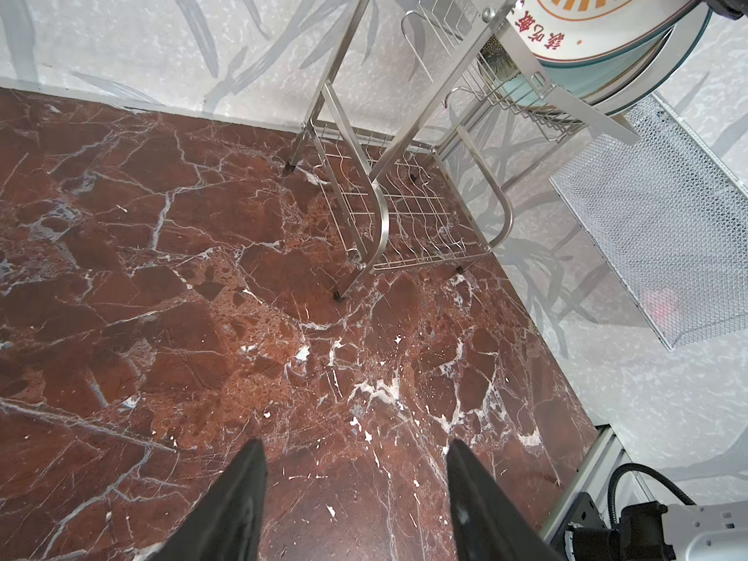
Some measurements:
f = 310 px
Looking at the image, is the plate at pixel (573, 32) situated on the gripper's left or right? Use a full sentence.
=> Horizontally, the plate at pixel (573, 32) is offset from the gripper to the right.
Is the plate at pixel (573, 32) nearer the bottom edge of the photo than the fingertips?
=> No.
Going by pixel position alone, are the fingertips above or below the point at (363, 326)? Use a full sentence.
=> The fingertips appear below the point at (363, 326) in the photo.
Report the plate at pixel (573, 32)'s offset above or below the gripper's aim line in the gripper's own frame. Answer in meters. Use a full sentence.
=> The up/down move of the end effector in its own frame that lines it up with the plate at pixel (573, 32) is 0.149 meters up.
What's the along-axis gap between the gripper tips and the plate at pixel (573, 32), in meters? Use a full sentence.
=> Moving straight along its axis, the tool tip reaches the level of the plate at pixel (573, 32) after 0.303 meters.
